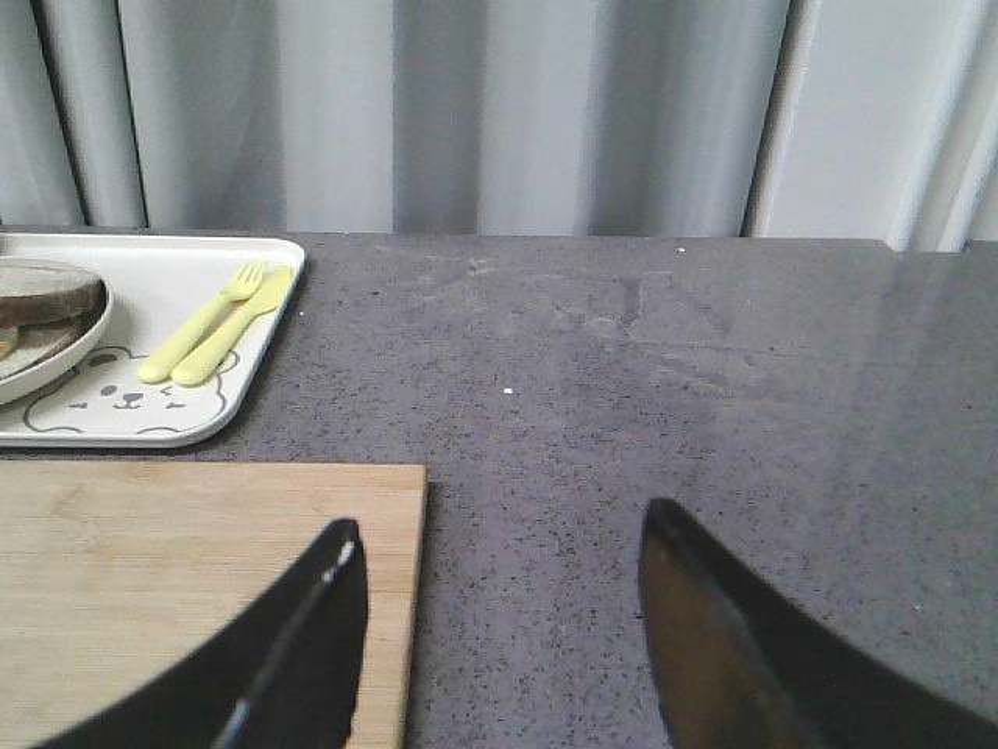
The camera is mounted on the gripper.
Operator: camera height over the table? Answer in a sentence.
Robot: The camera is at 28.3 cm.
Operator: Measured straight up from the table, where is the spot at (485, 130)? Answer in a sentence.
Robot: It's 8.7 cm up.
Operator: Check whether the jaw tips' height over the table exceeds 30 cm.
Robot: no
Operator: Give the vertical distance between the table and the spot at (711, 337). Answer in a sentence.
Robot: It's 0.0 cm up.
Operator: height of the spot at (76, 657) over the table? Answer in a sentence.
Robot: Its height is 1.6 cm.
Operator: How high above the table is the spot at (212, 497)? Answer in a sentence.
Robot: Its height is 1.7 cm.
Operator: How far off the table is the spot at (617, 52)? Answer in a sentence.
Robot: It's 15.4 cm up.
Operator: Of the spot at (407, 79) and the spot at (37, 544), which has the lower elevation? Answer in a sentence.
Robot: It's the spot at (37, 544).
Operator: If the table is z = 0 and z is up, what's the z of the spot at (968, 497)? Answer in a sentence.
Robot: Its height is 0.0 cm.
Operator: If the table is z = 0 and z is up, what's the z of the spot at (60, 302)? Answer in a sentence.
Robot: Its height is 4.7 cm.
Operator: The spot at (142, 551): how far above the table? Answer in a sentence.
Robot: Its height is 1.6 cm.
